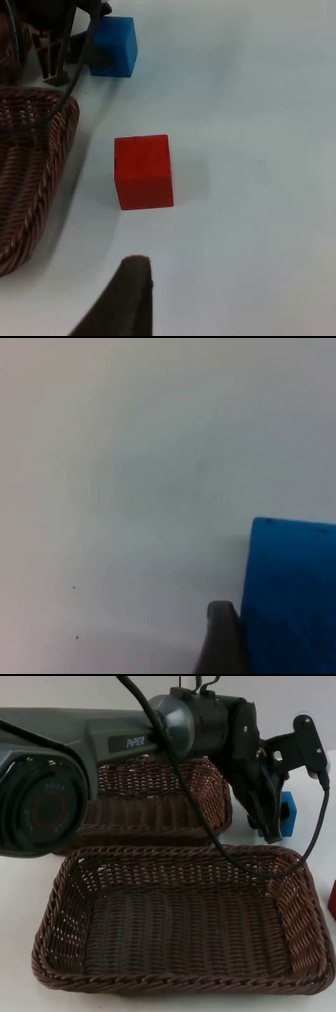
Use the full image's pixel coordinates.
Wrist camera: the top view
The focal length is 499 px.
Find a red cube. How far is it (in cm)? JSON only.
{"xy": [143, 171], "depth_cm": 43.3}
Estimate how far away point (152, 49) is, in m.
0.619
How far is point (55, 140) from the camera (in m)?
0.444
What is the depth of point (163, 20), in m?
0.656
